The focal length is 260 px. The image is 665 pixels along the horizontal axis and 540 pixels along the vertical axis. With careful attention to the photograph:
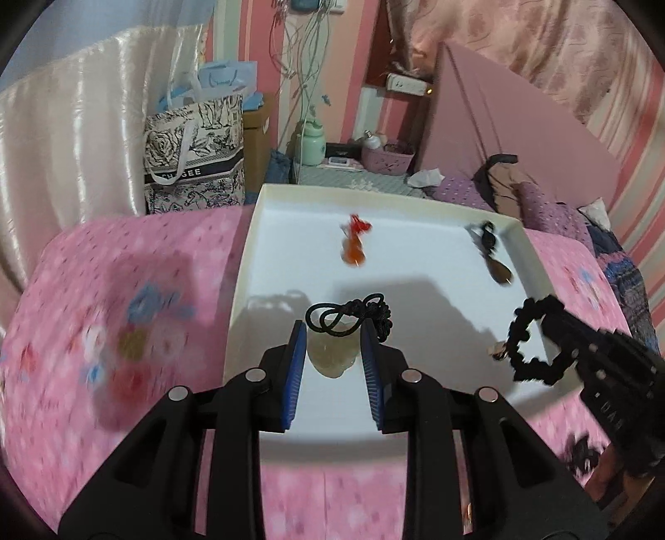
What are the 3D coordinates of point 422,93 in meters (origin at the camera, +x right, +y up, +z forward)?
(0.325, 0.620, 0.737)

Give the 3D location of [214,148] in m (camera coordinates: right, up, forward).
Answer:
(-0.254, 0.250, 0.472)

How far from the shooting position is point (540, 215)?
67.1 centimetres

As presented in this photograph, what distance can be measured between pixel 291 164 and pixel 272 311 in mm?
835

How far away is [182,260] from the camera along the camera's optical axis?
0.656 ft

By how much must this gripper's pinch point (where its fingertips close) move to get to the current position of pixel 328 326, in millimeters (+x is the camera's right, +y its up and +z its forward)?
(-2, 5, -8)

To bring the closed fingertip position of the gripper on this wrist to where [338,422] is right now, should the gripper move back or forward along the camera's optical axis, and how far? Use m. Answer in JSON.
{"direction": "forward", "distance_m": 0.024}

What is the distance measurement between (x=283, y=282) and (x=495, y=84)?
3.464ft

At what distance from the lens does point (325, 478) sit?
0.419 feet

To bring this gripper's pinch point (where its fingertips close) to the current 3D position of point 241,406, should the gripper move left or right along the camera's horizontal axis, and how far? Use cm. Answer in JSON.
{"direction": "left", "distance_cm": 2.5}

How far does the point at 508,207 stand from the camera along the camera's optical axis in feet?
2.575

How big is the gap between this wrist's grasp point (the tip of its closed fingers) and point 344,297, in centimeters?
8.5

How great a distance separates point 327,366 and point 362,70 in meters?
0.940

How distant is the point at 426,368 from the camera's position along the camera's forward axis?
185 mm

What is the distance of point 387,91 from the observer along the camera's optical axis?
775mm

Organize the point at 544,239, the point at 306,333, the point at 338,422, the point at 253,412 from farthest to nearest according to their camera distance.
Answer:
the point at 544,239
the point at 338,422
the point at 306,333
the point at 253,412

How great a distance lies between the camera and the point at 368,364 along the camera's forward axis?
9.2cm

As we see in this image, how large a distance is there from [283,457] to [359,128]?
39.87 inches

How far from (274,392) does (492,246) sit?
0.972 ft

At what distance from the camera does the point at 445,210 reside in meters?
0.273

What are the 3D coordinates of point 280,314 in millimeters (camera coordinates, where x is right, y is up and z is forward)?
(-41, -39, 198)

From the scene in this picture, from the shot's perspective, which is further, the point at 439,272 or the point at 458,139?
the point at 458,139

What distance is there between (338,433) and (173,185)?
59.9 cm

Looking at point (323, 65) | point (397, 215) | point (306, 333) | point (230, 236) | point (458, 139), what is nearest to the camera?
point (306, 333)

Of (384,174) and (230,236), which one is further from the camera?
(384,174)

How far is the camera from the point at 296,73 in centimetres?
69.2
